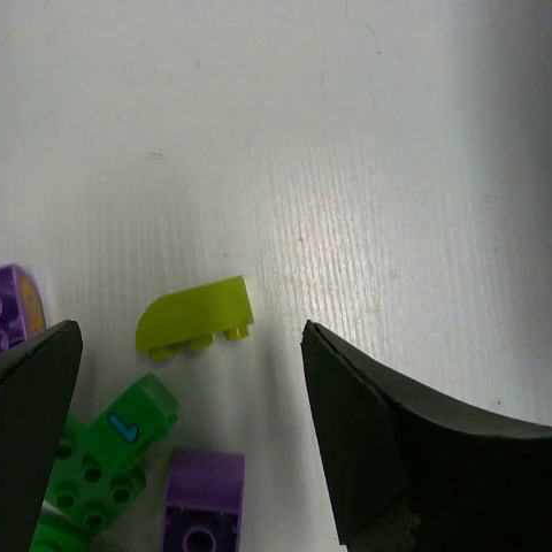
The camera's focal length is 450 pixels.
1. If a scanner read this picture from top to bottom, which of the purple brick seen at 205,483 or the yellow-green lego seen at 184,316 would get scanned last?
the purple brick
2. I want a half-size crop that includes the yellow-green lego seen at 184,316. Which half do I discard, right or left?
right
